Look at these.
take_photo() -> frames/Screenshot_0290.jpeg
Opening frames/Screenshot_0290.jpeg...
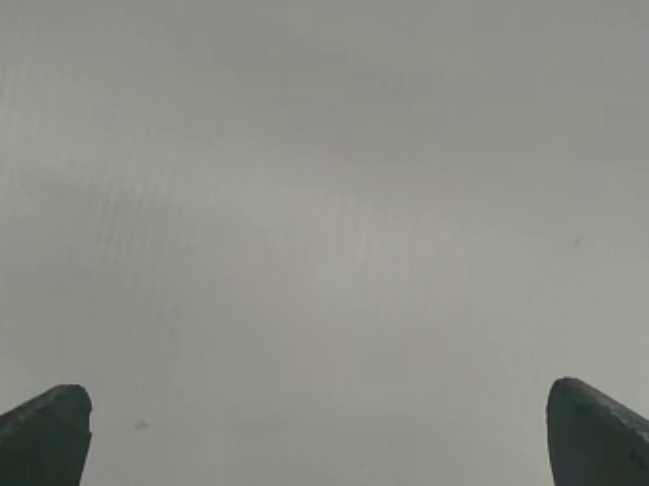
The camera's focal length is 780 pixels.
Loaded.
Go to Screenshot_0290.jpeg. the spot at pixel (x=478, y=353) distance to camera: 11 in
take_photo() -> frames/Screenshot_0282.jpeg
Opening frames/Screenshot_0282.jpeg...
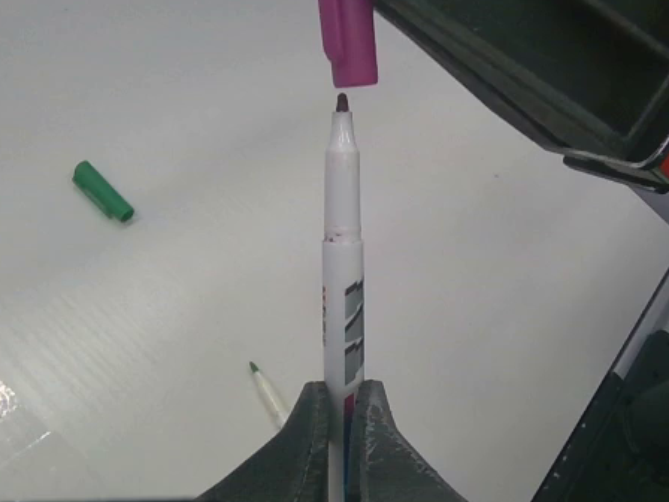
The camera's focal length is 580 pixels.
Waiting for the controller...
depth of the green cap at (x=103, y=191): 14 in
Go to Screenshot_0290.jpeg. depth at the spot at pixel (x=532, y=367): 12 in
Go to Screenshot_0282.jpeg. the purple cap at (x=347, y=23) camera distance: 5 in
